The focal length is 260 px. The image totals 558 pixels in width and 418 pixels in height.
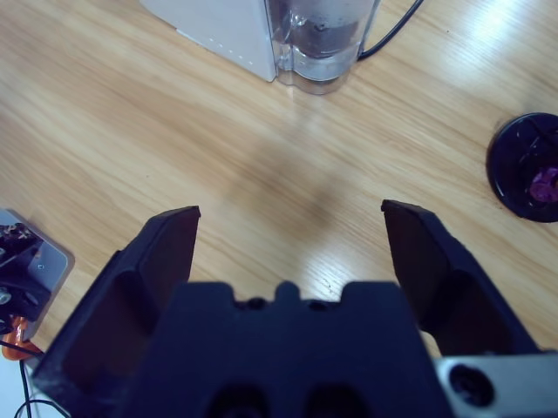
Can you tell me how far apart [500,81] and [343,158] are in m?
0.184

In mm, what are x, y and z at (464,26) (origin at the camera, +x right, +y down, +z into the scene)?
(190, -208, 269)

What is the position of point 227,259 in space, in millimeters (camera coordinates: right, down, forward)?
(-61, 40, 269)

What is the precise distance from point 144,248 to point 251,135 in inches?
8.64

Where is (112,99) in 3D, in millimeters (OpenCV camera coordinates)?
(-194, -135, 285)

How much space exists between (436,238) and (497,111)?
276 millimetres

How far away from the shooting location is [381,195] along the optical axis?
10.43 inches

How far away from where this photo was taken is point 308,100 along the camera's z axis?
274 mm

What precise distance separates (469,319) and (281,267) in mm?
205

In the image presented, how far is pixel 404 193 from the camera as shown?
0.865ft

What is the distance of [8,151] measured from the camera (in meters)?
0.289

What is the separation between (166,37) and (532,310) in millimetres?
481

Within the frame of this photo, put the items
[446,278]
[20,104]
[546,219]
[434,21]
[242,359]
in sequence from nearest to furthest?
1. [242,359]
2. [446,278]
3. [546,219]
4. [434,21]
5. [20,104]

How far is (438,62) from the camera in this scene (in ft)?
0.882

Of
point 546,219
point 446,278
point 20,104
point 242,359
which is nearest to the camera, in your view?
point 242,359

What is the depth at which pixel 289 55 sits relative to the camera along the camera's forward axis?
23.4 centimetres

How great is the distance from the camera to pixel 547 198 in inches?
8.82

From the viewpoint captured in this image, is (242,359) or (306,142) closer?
(242,359)

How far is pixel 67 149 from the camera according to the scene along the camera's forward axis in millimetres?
285

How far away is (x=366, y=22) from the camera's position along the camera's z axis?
0.203 meters

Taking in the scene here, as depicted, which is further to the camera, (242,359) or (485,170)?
(485,170)

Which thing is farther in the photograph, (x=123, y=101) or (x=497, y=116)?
(x=123, y=101)

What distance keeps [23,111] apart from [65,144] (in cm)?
7.5
